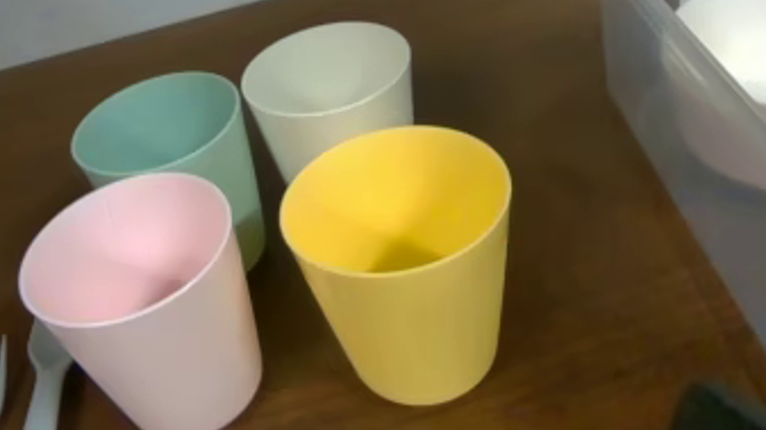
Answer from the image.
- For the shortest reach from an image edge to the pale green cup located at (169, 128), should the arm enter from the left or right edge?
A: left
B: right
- A
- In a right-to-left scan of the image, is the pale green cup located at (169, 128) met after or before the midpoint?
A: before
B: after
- B
